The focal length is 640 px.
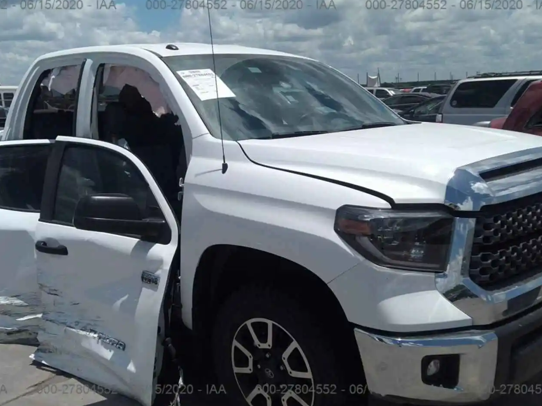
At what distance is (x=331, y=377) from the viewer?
285cm

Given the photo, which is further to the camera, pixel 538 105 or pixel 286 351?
pixel 538 105

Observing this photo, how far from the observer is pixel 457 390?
2676 millimetres

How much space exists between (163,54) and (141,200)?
97 cm

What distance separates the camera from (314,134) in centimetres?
365

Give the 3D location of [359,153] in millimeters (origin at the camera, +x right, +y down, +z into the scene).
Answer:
(414, -230, 3066)

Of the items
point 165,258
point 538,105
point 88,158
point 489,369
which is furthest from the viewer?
point 538,105

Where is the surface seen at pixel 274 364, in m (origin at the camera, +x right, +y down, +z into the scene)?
(0.02, 0.78, 3.10)

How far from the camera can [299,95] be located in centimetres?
411

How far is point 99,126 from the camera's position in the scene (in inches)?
182

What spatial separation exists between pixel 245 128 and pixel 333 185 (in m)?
0.88

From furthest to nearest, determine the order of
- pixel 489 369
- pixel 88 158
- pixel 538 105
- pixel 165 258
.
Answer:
pixel 538 105
pixel 88 158
pixel 165 258
pixel 489 369

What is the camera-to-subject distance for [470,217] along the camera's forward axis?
106 inches

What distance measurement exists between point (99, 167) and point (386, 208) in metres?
2.00

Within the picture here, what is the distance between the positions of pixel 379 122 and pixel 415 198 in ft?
5.14

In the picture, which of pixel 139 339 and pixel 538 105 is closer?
pixel 139 339

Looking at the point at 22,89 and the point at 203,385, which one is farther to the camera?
the point at 22,89

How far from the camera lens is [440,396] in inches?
106

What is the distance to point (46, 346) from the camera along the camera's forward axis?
424cm

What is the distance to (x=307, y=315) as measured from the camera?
9.52ft

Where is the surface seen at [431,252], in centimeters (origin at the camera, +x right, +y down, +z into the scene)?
(66, 20, 267)

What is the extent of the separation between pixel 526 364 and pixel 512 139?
1.27m

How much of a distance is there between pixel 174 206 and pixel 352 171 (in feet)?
4.87
